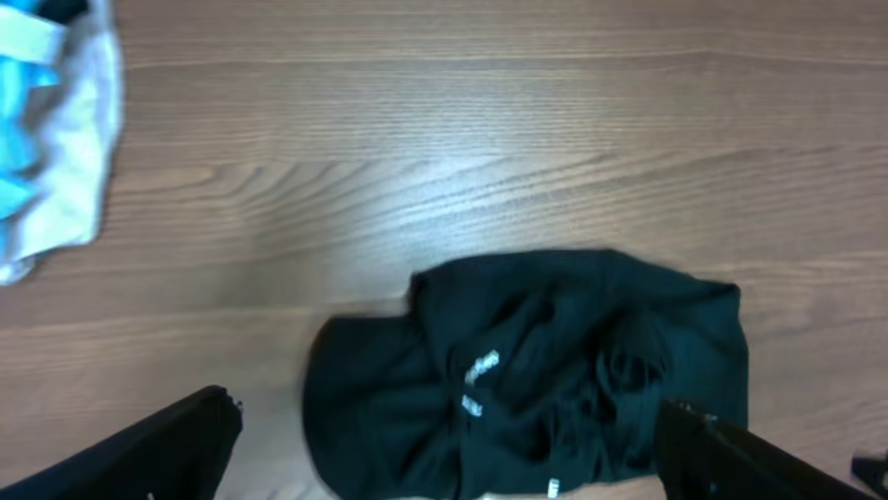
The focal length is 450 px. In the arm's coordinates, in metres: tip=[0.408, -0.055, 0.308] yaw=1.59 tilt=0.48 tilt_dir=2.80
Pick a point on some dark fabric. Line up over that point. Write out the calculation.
Dark fabric: at (612, 334)
Going straight down, the gripper lands at: (379, 285)
Gap right in the image ≈ 0.201 m
Gap up in the image ≈ -0.039 m
Image right, in the arm's axes = (cos(yaw), sin(yaw)) = (cos(1.59), sin(1.59)) = (-0.019, 1.000)
Image up, in the arm's axes = (-sin(yaw), cos(yaw)) = (-1.000, -0.019)
Move = gap right × image right + gap up × image up = 0.201 × (-0.019, 1.000) + (-0.039) × (-1.000, -0.019) = (0.035, 0.202) m
Target = tip + move = (0.408, -0.055) + (0.035, 0.202) = (0.443, 0.147) m
Distance to move = √(0.035² + 0.202²) = 0.205 m
Lined up already (within 0.02 m)? 0.205 ≥ 0.02, so no
